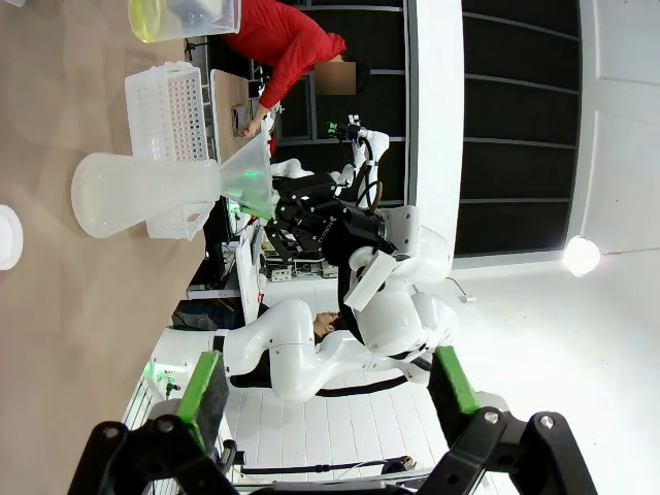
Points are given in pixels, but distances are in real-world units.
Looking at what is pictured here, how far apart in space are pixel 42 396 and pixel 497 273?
17.106 ft

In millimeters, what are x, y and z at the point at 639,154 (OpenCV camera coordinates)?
(3623, -1162, 3130)

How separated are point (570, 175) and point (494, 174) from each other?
1.329 metres

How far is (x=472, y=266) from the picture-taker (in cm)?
508.4

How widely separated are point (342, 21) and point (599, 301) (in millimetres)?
4717

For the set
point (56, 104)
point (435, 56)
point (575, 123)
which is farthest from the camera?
point (575, 123)

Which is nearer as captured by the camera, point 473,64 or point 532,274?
point 473,64

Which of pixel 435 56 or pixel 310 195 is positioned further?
pixel 435 56

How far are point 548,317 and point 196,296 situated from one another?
3.741 meters

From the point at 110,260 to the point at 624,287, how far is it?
5.198 m

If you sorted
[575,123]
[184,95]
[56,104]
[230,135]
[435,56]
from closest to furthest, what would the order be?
1. [56,104]
2. [184,95]
3. [230,135]
4. [435,56]
5. [575,123]

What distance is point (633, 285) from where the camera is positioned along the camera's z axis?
3.475 meters

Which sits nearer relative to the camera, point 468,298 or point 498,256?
point 468,298

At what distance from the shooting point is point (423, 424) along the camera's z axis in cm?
280.7

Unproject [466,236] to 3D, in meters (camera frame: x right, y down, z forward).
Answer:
(1.953, -0.246, 5.025)

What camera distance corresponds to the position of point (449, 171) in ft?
14.912

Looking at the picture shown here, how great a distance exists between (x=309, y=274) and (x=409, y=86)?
2905 millimetres

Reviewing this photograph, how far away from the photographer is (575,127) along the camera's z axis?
13.978ft

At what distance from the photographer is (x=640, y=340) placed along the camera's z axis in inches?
118.58

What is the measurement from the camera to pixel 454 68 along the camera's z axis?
12.868 feet

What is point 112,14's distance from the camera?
0.391 meters

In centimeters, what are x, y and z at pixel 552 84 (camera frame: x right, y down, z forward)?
(300.7, -228.2, 401.1)

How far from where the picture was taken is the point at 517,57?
3.877 m
